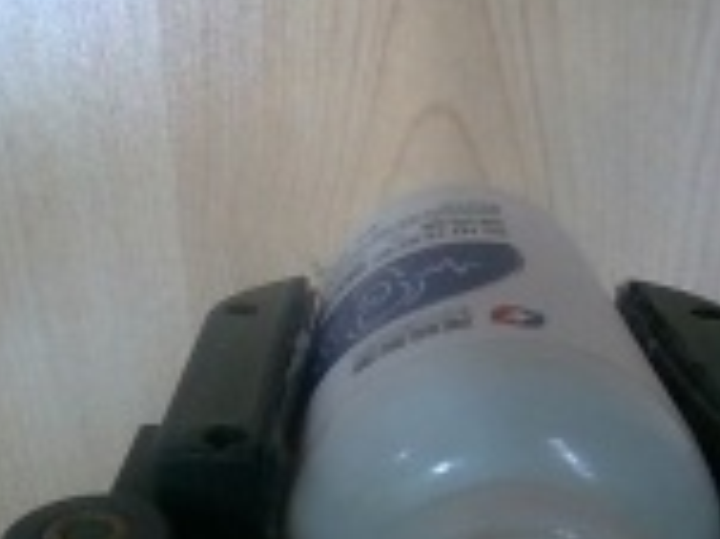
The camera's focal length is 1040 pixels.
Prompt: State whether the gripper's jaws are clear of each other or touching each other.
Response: Clear of each other

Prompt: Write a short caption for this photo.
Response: White labelled container between dark gripper jaws

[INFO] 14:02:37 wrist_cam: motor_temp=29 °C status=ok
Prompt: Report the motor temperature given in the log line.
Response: 29 °C

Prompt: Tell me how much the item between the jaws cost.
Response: The photo can't show what it cost, so I can't tell.

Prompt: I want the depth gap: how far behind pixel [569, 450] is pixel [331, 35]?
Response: ~0.105 m

